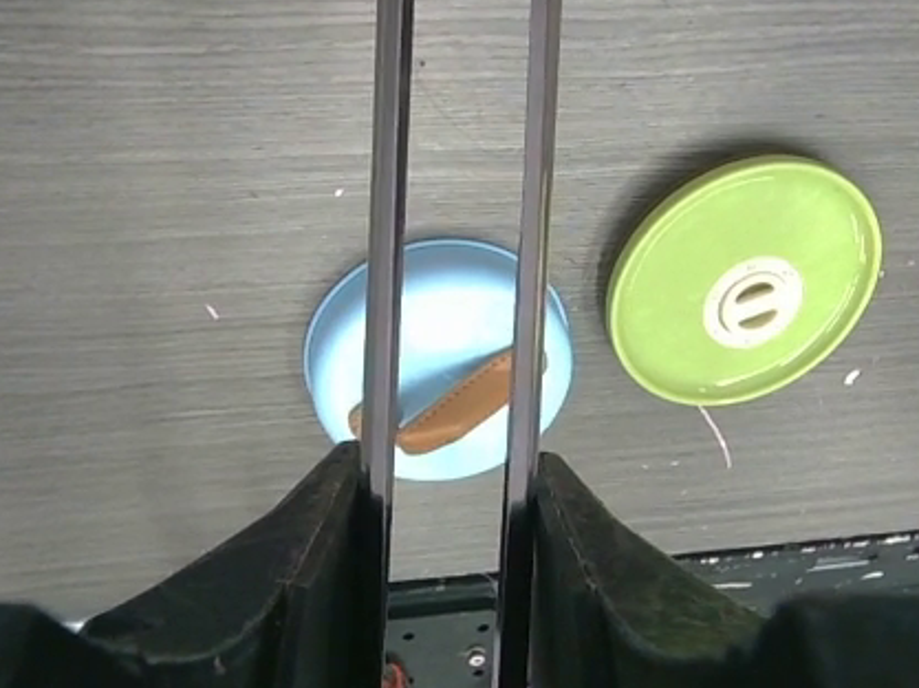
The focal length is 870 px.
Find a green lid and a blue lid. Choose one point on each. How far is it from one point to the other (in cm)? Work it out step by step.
Green lid: at (745, 278), depth ≈ 35.1 cm
Blue lid: at (461, 281), depth ≈ 32.0 cm
Difference in the image plane ≈ 11.6 cm
Depth difference = 35.1 − 32.0 = 3.1 cm
Straight-line distance = √(difference in the image plane² + depth difference²) = √(11.6² + 3.1²) = 12.0 cm
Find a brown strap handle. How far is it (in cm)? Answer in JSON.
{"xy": [481, 395], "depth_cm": 33.7}
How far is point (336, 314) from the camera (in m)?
0.328
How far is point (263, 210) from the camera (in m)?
0.312
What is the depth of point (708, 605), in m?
0.078
